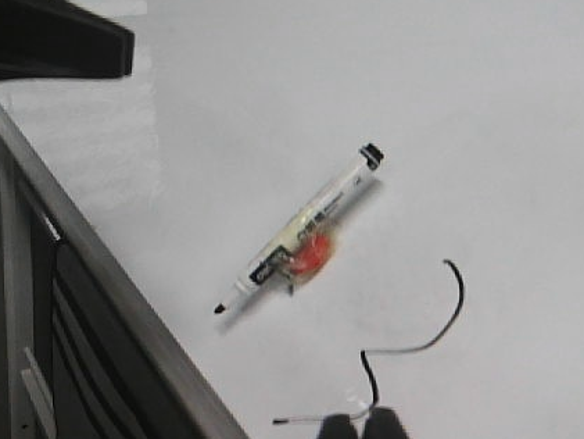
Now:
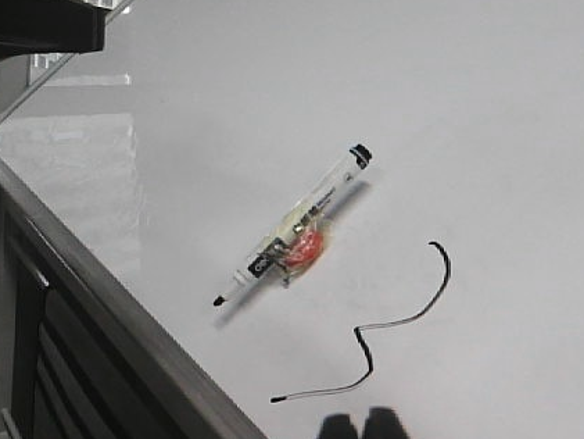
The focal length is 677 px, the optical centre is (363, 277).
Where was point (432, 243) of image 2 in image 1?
[445, 262]
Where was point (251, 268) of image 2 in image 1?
[253, 277]
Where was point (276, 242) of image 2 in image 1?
[279, 250]
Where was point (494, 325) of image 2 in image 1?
[506, 367]
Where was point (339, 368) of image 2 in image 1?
[342, 394]
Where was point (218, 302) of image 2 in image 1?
[219, 310]
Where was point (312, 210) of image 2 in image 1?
[318, 216]
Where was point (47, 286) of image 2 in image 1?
[59, 240]
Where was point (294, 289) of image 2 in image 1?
[299, 299]
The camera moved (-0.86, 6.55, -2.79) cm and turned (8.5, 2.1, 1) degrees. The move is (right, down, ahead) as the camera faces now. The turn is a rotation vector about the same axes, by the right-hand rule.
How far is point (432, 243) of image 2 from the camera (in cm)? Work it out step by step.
In image 1: (445, 262)
Lens distortion: small
Corrected for the turn = (445, 262) rotated by (-8.5, -2.1, -1) degrees = (421, 362)
Disparity in y = 362 − 243 = 119 px
Pixels from centre = 362 − 277 = 85 px
Depth = (focal length × move down − pixels from centre × move ahead) ÷ disparity = (677 × 6.55 − 85 × (-2.79)) ÷ 119 = (4434.35 − (-237.15)) ÷ 119 = 4671.5 ÷ 119 = 39.3 cm
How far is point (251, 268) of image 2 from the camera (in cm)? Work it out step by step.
In image 1: (253, 277)
Lens distortion: small
Corrected for the turn = (253, 277) rotated by (-8.5, -2.1, -1) degrees = (227, 381)
Disparity in y = 381 − 268 = 113 px
Pixels from centre = 381 − 277 = 104 px
Depth = (focal length × move down − pixels from centre × move ahead) ÷ disparity = (677 × 6.55 − 104 × (-2.79)) ÷ 113 = (4434.35 − (-290.16)) ÷ 113 = 4724.51 ÷ 113 = 41.8 cm
